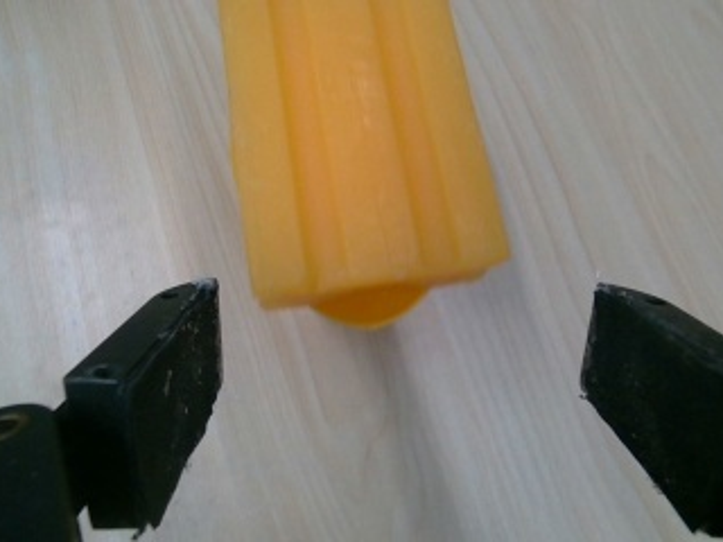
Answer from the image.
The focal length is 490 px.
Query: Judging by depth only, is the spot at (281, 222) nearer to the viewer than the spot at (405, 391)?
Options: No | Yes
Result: Yes
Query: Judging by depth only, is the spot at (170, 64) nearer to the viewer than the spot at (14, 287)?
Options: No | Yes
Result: No
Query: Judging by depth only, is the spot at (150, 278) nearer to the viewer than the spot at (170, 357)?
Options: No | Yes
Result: No
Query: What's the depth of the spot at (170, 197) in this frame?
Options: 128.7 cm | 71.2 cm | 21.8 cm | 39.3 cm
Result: 21.8 cm
